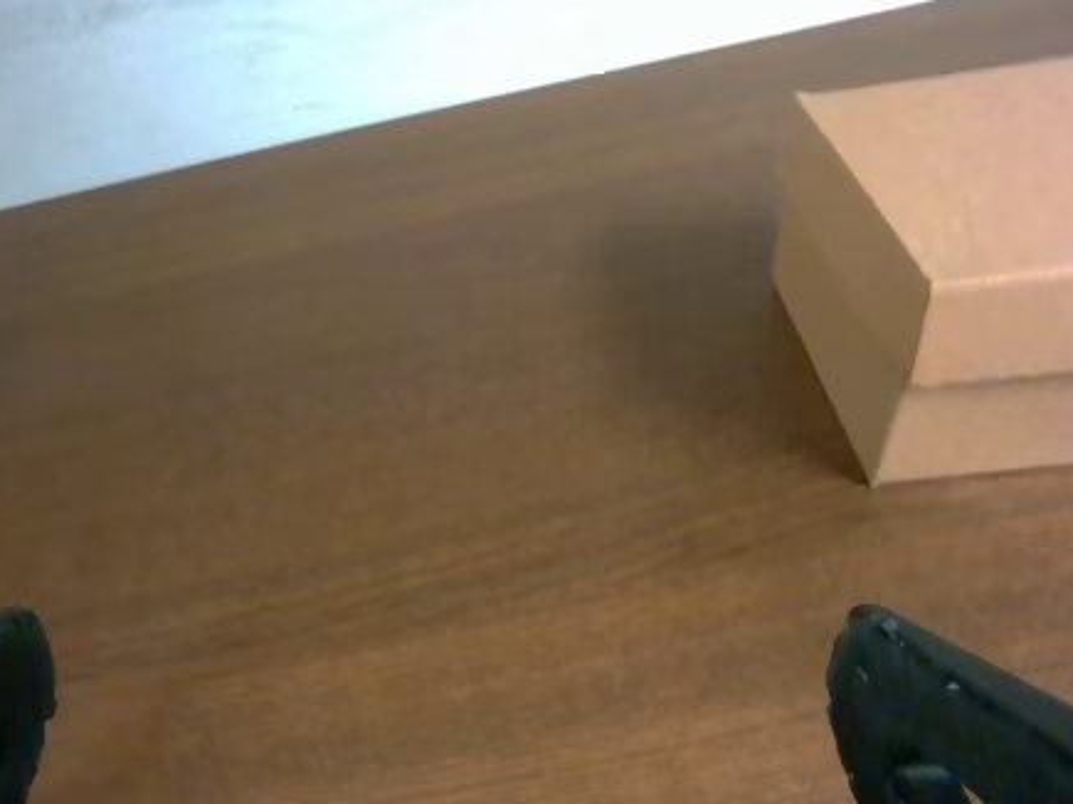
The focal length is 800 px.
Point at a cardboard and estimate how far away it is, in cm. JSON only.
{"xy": [1007, 250], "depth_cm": 24.7}
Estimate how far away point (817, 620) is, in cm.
27.6
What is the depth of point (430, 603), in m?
0.306
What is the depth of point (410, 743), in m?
0.268
